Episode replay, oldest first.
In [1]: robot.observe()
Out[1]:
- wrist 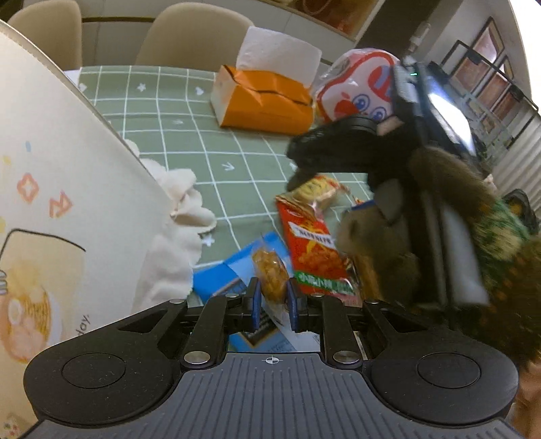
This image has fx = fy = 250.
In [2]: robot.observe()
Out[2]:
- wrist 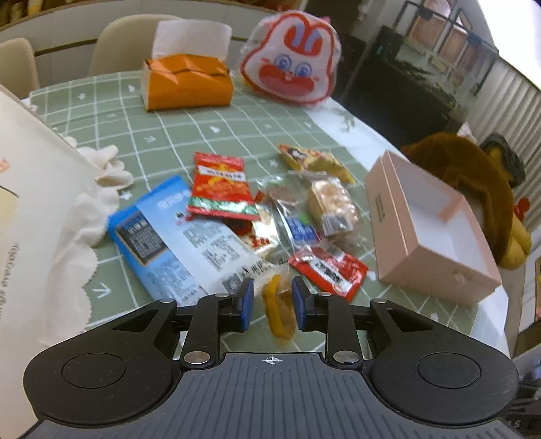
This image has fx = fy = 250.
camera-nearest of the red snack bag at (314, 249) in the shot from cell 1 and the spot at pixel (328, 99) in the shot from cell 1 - The red snack bag at (314, 249) in the shot from cell 1
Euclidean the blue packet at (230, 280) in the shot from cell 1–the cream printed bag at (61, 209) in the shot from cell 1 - 13.4 centimeters
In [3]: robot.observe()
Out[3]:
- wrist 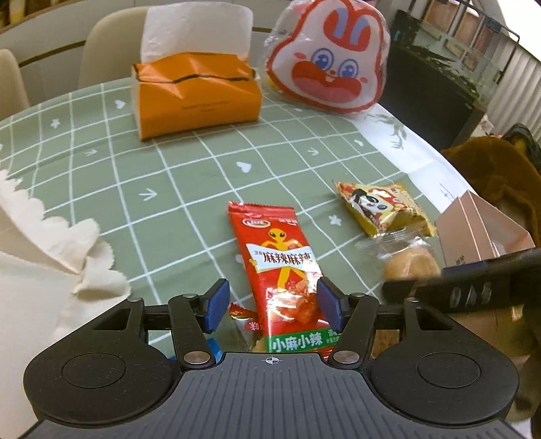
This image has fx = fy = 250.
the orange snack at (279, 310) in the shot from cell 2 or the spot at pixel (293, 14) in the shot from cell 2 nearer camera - The orange snack at (279, 310) in the shot from cell 2
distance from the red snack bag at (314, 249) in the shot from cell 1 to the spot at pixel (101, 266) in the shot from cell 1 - 18.0 centimeters
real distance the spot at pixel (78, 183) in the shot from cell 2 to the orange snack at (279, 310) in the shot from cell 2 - 21.9 centimeters
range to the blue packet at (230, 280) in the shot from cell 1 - 19.5 centimeters
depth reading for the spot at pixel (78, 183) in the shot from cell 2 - 19.2 centimeters
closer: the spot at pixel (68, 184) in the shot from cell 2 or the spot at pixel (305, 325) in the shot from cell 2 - The spot at pixel (305, 325) in the shot from cell 2
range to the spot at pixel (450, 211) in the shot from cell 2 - 39.3 centimeters
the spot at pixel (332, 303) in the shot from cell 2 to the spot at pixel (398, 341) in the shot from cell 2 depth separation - 3.1 centimeters
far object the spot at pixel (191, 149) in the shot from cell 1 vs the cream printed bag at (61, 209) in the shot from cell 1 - The spot at pixel (191, 149) in the shot from cell 1
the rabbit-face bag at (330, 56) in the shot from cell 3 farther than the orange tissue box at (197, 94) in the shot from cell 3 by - 7.5 centimeters
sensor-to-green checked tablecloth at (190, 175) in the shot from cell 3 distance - 22.9 centimeters
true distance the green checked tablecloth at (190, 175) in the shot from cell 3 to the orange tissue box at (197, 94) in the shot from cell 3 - 9.3 centimeters
